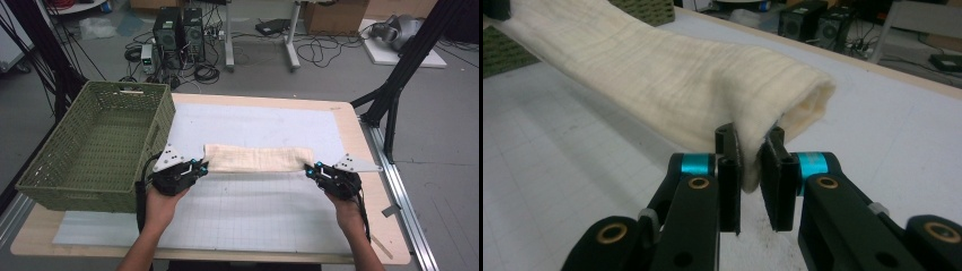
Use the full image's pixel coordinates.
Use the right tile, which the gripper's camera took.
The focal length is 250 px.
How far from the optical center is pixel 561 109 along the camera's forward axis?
0.950 feet

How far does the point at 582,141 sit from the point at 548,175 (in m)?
0.045

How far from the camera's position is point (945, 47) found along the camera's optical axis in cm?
187.0

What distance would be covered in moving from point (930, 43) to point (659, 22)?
2389mm

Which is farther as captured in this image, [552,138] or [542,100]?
[542,100]

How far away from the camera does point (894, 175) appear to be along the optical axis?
0.689ft

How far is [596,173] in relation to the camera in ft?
0.709

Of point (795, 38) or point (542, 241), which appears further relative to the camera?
point (795, 38)

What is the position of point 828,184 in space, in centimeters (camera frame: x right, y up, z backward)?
(3.0, -1.4, -6.9)

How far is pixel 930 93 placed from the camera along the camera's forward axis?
30.5cm

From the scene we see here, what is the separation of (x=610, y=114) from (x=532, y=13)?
11.3cm

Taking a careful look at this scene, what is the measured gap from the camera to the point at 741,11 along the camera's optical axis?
8.679ft

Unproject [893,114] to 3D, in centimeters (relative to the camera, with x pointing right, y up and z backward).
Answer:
(19.2, 2.3, -27.2)

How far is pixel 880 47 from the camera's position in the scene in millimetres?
1584

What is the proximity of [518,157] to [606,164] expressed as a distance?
8.9cm

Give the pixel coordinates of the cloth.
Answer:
(669,84)

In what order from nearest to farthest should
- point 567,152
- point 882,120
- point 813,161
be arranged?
point 813,161 < point 567,152 < point 882,120

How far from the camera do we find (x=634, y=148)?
0.239m
